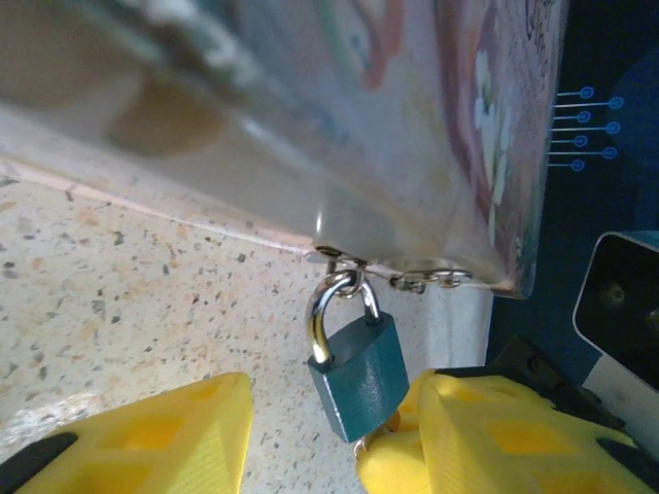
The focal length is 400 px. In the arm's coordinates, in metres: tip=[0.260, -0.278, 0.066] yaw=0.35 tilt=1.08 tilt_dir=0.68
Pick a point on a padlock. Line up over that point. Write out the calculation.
Padlock: at (355, 365)
Spot straight below the gripper: (328, 391)
Error right in the picture ≈ 0.006 m
Error up in the picture ≈ 0.005 m
Picture right, in the arm's axes = (cos(yaw), sin(yaw)) = (cos(0.35), sin(0.35)) = (0.939, 0.343)
Picture up, in the arm's axes = (-sin(yaw), cos(yaw)) = (-0.343, 0.939)
Move = error right × picture right + error up × picture up = 0.006 × (0.939, 0.343) + 0.005 × (-0.343, 0.939) = (0.004, 0.007) m
New position = tip + move = (0.260, -0.278) + (0.004, 0.007) = (0.264, -0.271) m
Distance to move = √(0.004² + 0.007²) = 0.008 m
Lined up before moving (within 0.02 m)? 0.008 < 0.02, so yes
